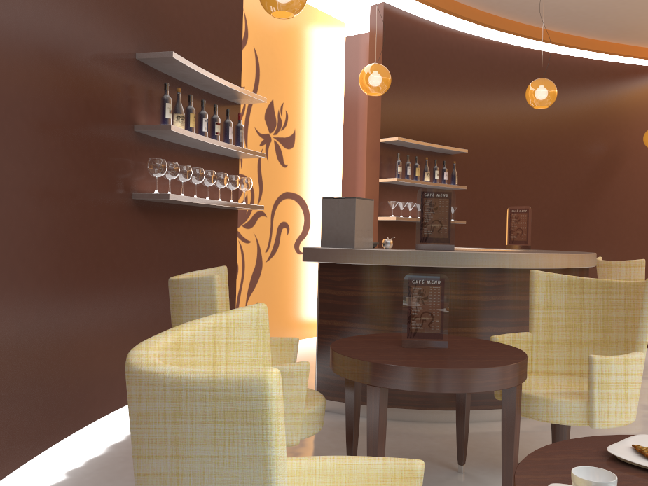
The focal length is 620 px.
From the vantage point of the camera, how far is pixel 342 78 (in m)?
7.58

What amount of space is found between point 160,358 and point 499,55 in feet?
26.2

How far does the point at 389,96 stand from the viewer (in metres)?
6.98

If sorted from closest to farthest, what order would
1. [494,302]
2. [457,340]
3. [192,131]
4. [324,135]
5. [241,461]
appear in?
[241,461]
[457,340]
[494,302]
[192,131]
[324,135]

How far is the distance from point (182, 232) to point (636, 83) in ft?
24.6

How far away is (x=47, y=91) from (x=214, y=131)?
5.49 feet

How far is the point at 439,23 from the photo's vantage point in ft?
25.3

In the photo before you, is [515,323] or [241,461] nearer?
[241,461]

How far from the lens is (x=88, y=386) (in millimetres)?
3445

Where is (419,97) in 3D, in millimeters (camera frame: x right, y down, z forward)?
(1139, -1724, 7336)

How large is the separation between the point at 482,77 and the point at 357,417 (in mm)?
6059

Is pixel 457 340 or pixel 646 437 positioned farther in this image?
pixel 457 340

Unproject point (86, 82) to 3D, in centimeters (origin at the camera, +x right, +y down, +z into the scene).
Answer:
(-127, -85, 333)

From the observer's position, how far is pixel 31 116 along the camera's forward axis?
112 inches

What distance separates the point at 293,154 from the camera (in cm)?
688

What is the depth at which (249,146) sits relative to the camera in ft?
20.7

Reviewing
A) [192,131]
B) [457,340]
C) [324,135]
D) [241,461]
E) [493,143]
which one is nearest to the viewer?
[241,461]

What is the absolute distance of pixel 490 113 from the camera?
26.4 ft

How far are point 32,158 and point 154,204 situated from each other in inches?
50.6

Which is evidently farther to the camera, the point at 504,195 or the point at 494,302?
the point at 504,195

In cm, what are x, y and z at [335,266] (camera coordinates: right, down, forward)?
(7, 15, 411)

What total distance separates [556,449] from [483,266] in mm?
2498

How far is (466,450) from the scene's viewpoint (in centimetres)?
312
